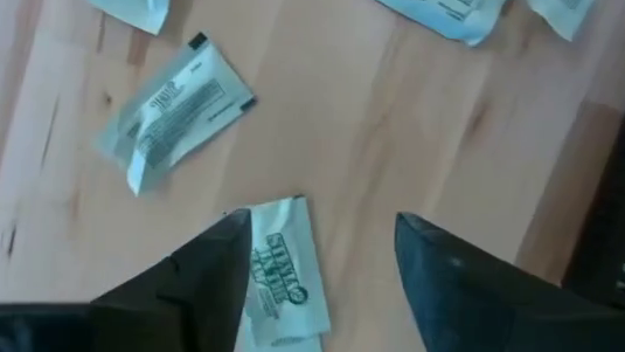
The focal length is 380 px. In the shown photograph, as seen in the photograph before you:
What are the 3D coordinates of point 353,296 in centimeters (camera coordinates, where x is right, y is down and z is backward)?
(1.8, 5.3, -17.0)

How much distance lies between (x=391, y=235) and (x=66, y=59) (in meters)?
0.154

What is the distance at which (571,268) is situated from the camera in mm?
170

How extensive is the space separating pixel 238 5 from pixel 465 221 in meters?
0.133

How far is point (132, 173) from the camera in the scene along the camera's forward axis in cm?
15.2

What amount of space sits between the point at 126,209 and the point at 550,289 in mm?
149

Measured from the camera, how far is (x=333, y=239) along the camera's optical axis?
16.6cm

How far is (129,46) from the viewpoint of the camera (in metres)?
0.147

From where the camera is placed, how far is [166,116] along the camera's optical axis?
0.489 feet

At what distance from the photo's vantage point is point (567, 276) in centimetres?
17.2

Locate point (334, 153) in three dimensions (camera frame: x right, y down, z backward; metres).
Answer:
(0.009, -0.009, -0.160)

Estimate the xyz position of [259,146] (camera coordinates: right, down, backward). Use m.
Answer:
(-0.022, -0.012, -0.157)

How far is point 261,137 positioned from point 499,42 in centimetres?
10.7

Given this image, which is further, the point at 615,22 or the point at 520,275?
the point at 615,22

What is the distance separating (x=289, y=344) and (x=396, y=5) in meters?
0.152

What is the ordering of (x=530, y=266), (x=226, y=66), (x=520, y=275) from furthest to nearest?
(x=530, y=266) → (x=226, y=66) → (x=520, y=275)

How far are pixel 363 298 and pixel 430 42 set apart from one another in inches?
4.46

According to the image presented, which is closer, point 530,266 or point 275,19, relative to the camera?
point 275,19

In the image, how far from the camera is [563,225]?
174 millimetres

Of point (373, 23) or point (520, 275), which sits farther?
point (373, 23)

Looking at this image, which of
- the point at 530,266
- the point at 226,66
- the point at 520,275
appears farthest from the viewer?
the point at 530,266

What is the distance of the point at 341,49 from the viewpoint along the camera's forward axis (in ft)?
0.507

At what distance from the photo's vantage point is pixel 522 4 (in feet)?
0.518
